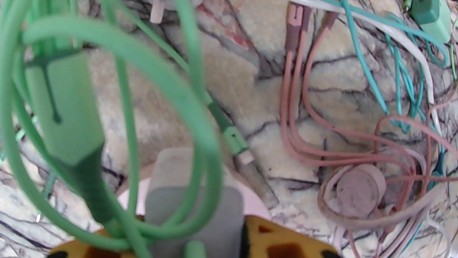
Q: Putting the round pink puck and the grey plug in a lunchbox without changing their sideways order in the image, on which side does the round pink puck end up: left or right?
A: Right.
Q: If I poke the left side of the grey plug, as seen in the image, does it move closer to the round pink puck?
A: Yes.
